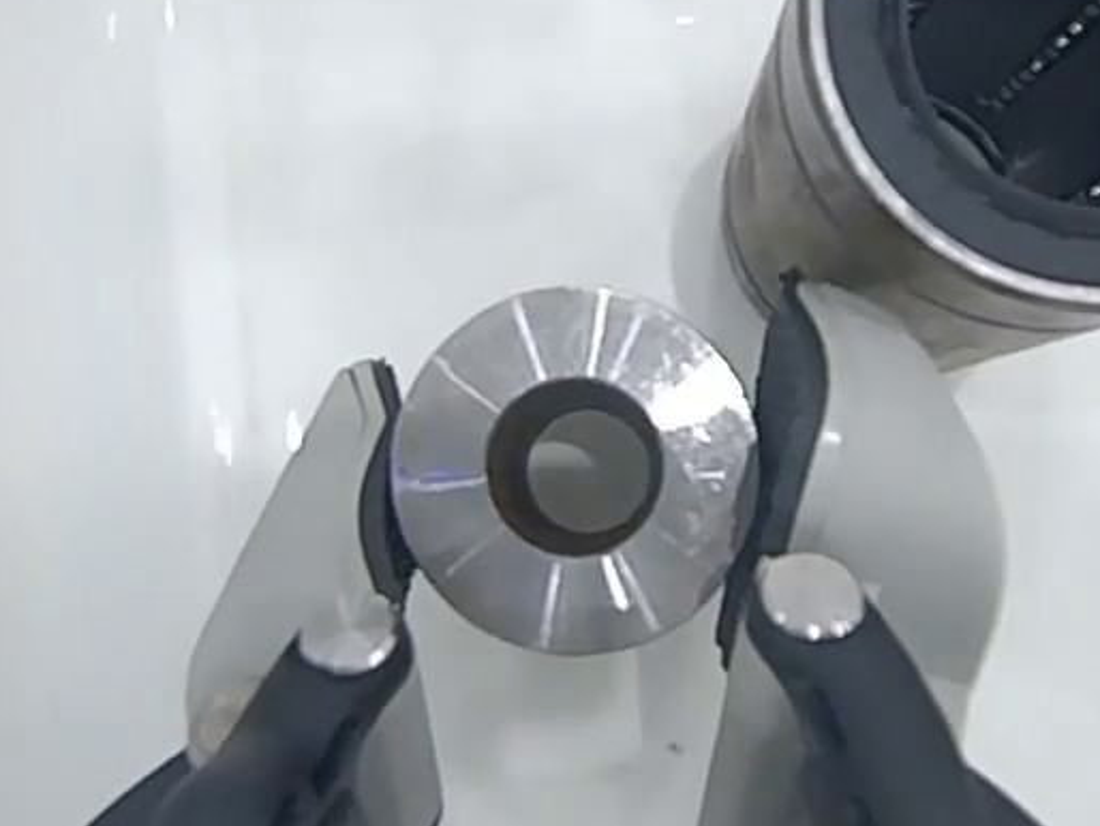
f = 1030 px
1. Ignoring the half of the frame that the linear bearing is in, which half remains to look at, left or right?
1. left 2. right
1. left
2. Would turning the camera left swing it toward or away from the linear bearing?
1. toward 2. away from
2. away from
